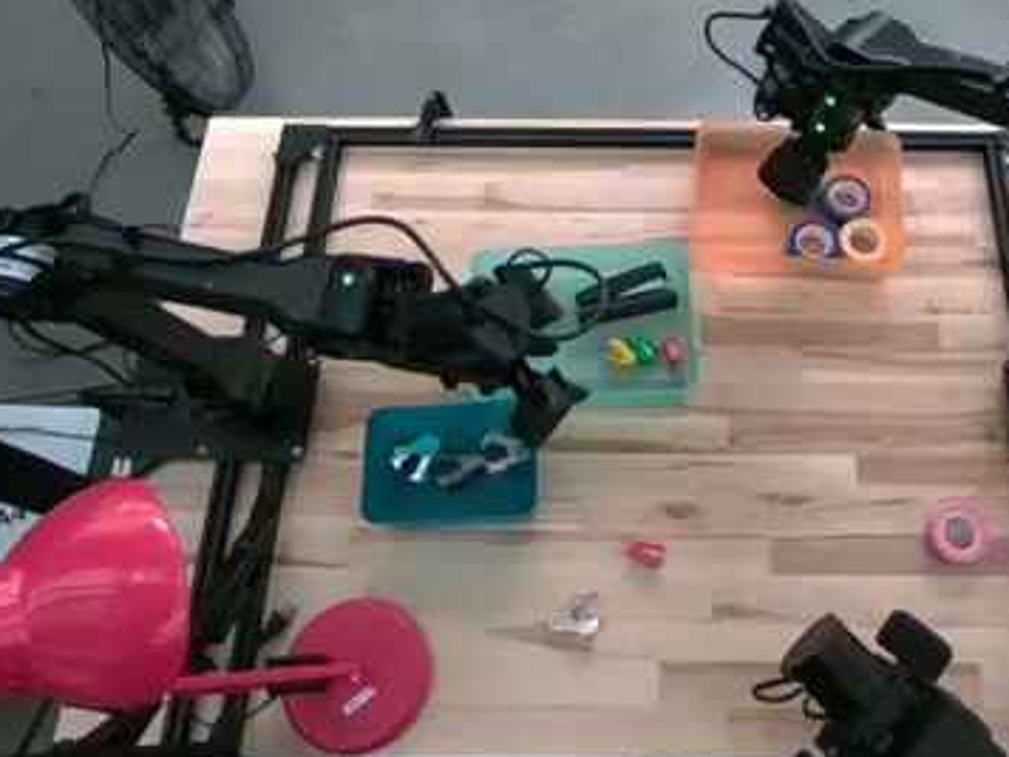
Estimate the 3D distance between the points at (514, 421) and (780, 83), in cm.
49.3
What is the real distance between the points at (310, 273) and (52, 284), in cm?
18.2
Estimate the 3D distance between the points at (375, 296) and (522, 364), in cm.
15.9
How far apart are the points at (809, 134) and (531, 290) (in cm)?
40.3
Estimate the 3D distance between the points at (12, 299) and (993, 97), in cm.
78.0
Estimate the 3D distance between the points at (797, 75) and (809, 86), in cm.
6.6
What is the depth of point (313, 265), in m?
0.68
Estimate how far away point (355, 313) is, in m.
0.68
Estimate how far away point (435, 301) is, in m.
0.68
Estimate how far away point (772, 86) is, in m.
1.01
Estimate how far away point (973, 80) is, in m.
0.78
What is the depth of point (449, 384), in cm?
77.0
